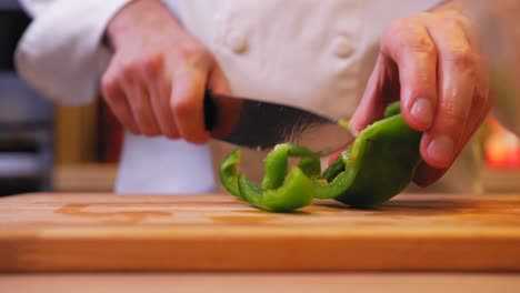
Query: From where the camera stands, is the knife at x=272, y=124 or the point at x=69, y=53 closer?
Result: knife at x=272, y=124
Query: Tell me if the point at x=340, y=135 is nearer to the camera than 300 millimetres. True or false?
Result: false
Query: Which of these is closer to the viewer: the point at x=245, y=104 or the point at x=213, y=234?
Result: point at x=213, y=234
